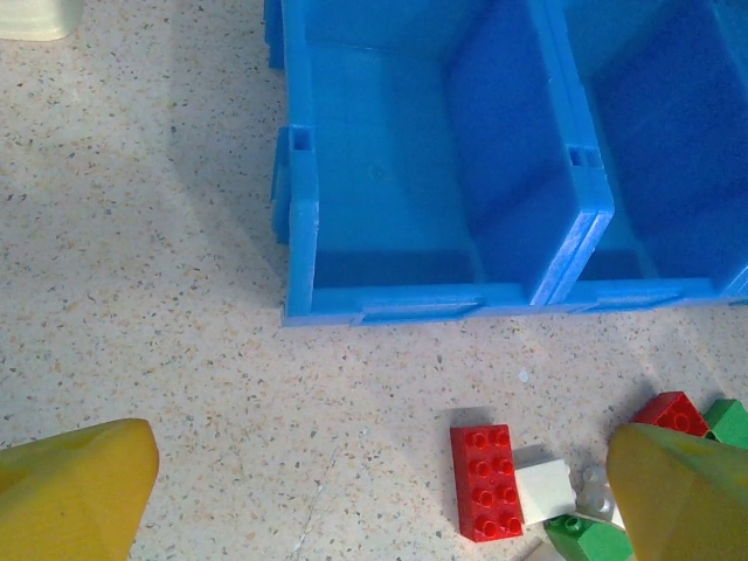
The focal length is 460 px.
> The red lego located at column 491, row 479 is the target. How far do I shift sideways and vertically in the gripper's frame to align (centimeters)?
Move 6.6 centimeters to the right and 15.6 centimeters down.
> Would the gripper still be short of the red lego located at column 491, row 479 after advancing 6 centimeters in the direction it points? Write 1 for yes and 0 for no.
1
